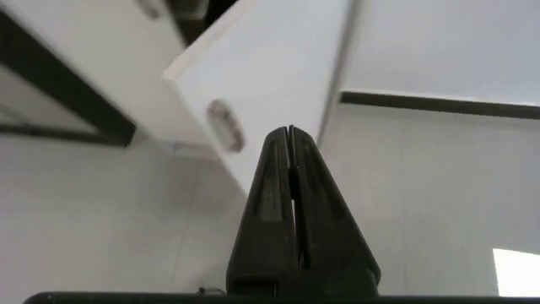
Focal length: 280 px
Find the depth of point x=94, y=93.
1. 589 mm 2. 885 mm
2
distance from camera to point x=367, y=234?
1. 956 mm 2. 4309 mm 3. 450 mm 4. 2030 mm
1
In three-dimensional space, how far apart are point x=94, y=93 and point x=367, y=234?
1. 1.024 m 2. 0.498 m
1
